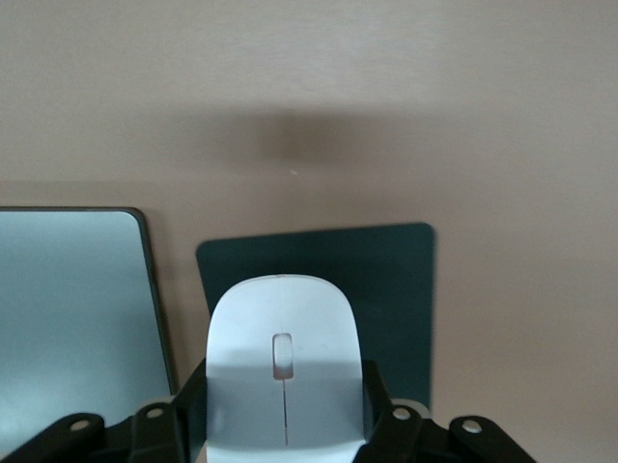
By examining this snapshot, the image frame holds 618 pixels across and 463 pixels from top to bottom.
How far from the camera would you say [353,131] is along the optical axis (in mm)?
229

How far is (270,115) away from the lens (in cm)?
22.6

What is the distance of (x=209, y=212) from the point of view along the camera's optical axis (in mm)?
249

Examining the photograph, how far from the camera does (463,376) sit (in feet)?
0.974

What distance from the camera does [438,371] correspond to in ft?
0.969

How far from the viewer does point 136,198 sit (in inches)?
9.67

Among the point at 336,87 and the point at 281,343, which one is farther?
the point at 336,87

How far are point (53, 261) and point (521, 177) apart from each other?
12.49 inches

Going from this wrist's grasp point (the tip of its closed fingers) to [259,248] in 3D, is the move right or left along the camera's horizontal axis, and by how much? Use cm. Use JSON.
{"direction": "left", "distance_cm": 2.6}

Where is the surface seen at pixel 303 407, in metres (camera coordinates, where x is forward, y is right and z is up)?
(0.133, -0.003, -0.061)

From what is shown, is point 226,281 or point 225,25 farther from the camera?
point 226,281

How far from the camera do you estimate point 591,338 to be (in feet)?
0.928

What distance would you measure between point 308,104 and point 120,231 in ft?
0.484

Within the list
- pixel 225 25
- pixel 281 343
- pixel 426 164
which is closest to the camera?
pixel 281 343

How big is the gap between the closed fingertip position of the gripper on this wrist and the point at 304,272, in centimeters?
10.5

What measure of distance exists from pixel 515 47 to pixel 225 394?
0.233m

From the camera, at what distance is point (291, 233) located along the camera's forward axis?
0.829ft

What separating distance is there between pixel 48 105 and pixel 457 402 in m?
0.363

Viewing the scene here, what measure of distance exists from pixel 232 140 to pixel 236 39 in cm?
5.7

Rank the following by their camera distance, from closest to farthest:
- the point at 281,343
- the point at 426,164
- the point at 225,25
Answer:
1. the point at 281,343
2. the point at 225,25
3. the point at 426,164

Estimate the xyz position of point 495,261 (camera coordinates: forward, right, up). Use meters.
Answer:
(0.260, 0.128, -0.018)

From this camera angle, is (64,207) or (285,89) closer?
(285,89)

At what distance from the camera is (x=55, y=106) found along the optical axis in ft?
0.738

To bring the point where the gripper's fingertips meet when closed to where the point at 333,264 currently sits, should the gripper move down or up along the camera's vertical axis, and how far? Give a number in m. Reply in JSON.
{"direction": "up", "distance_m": 0.042}

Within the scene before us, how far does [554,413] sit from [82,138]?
412 millimetres

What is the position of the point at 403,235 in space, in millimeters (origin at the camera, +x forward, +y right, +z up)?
(252, 61, 0)

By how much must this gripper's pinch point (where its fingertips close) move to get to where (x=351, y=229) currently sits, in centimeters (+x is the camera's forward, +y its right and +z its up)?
(8.7, 3.7, 6.7)
